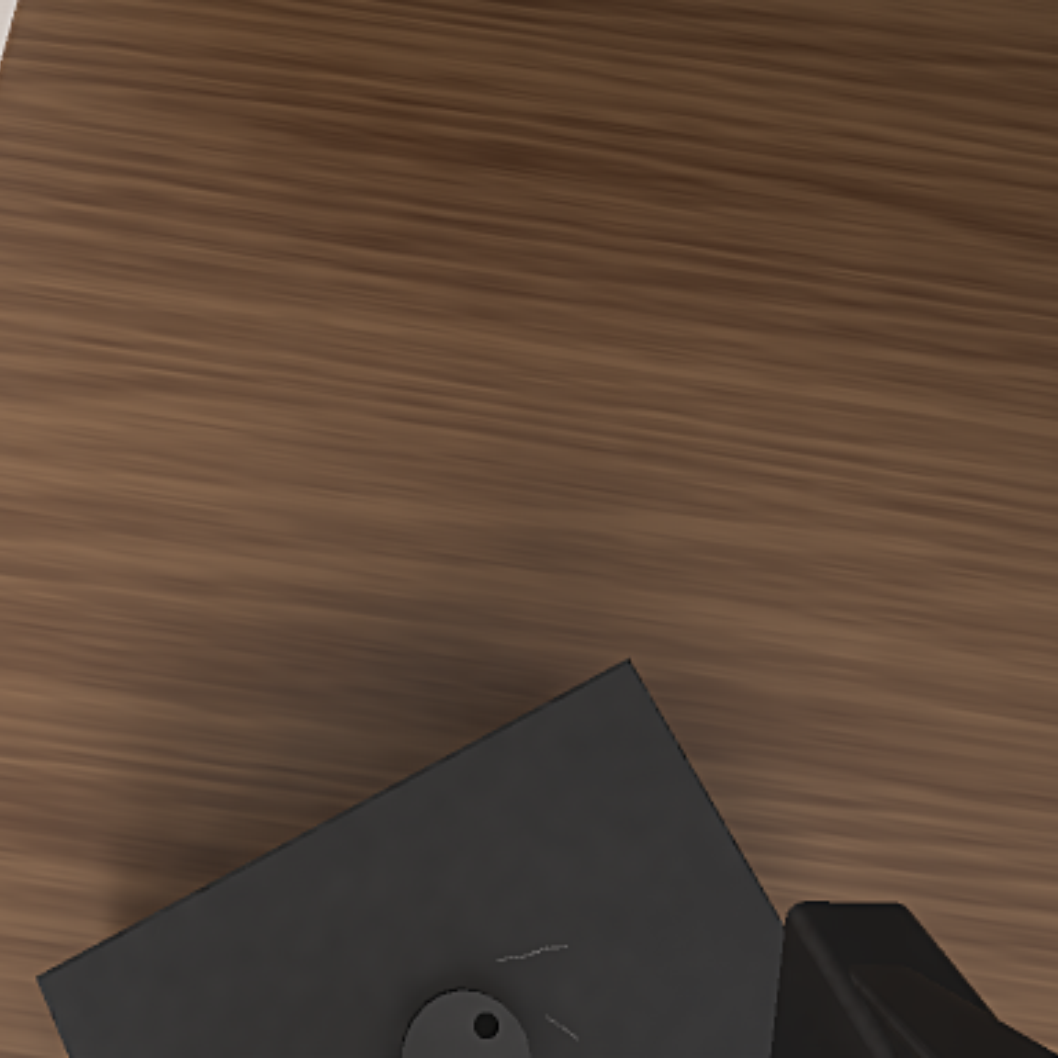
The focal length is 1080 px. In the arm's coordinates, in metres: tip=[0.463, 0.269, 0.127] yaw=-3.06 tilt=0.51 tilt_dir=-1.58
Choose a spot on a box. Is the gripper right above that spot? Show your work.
Box: pixel (467, 891)
Going straight down, the gripper lands at: (352, 910)
Gap right in the picture ≈ 0.018 m
Gap up in the picture ≈ 0.004 m
Picture right, in the arm's axes = (cos(yaw), sin(yaw)) = (cos(-3.06), sin(-3.06)) = (-0.997, -0.082)
Picture up, in the arm's axes = (-sin(yaw), cos(yaw)) = (0.082, -0.997)
Move = gap right × picture right + gap up × picture up = 0.018 × (-0.997, -0.082) + 0.004 × (0.082, -0.997) = (-0.018, -0.005) m
Target = tip + move = (0.463, 0.269) + (-0.018, -0.005) = (0.445, 0.264) m
Distance to move = √((-0.018)² + (-0.005)²) = 0.019 m
Lined up (within 0.02 m)? 0.019 < 0.02, so yes
